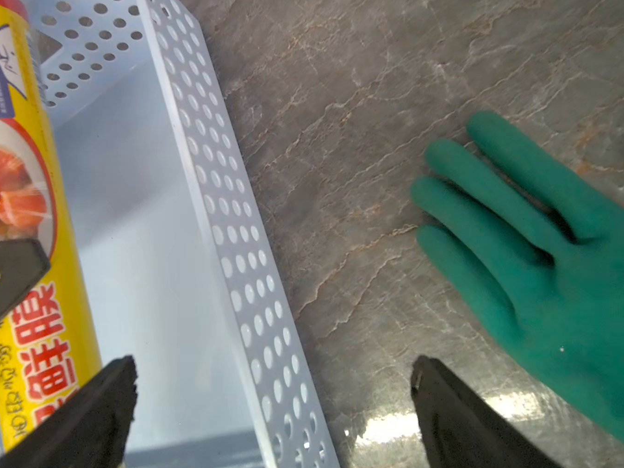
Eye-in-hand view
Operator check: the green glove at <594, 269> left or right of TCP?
Right.
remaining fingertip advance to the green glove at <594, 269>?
45 millimeters.
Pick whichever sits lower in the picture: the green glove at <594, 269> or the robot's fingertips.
The robot's fingertips.
